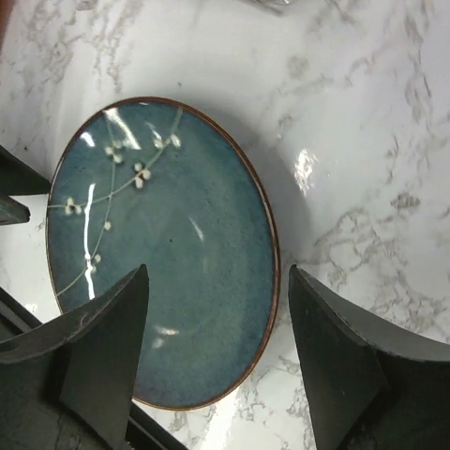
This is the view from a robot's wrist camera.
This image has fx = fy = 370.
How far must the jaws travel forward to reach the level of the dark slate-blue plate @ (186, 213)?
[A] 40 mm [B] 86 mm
B
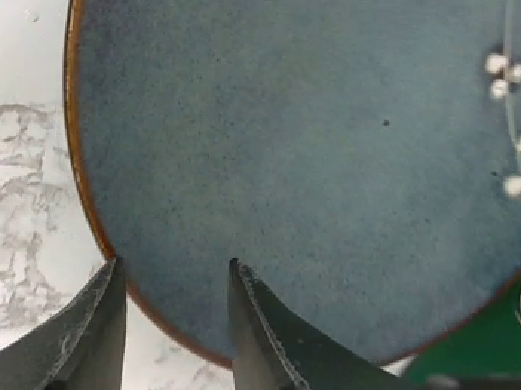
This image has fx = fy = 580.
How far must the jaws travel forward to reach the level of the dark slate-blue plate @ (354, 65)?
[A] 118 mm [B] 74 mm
B
